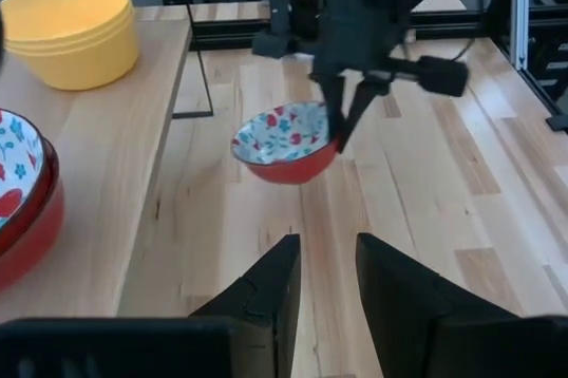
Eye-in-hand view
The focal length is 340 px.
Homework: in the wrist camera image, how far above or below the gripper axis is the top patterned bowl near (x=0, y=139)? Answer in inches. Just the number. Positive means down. -0.6
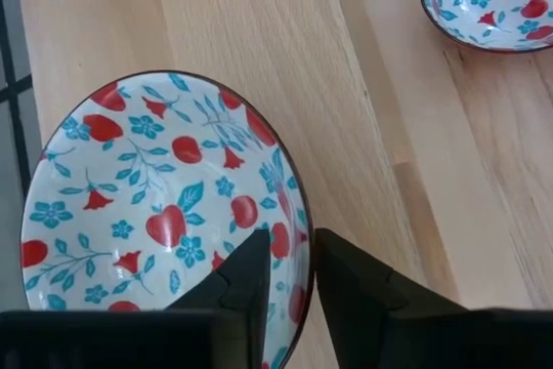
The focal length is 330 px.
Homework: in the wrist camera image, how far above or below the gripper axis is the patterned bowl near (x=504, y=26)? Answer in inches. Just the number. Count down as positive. -3.3
